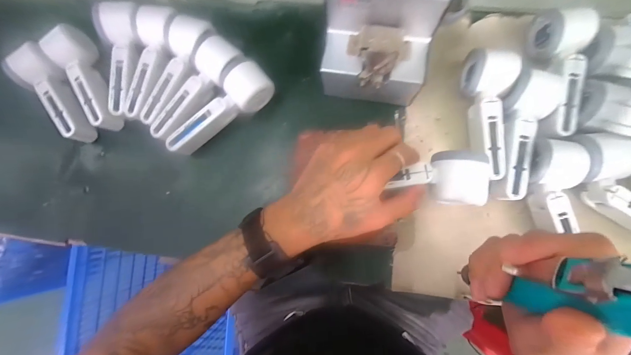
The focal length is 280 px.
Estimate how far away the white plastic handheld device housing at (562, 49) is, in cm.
35.0
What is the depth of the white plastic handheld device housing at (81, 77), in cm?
40.0
